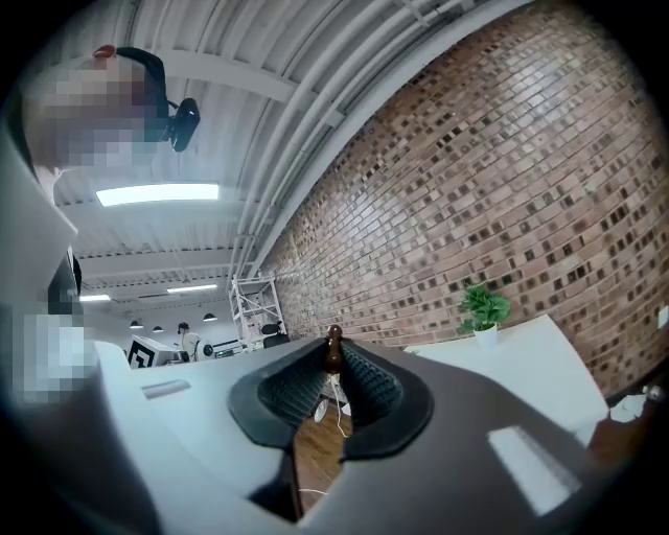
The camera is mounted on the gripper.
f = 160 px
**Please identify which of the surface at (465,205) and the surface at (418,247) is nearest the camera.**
the surface at (465,205)

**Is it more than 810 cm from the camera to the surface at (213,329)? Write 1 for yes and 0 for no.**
0

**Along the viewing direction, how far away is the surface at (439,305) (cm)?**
76.1 cm

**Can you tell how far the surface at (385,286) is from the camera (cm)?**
101.6 cm

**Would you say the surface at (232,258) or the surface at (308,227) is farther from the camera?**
the surface at (232,258)

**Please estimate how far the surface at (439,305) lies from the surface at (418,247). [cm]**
34.7 cm

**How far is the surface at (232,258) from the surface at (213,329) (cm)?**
336.5 cm

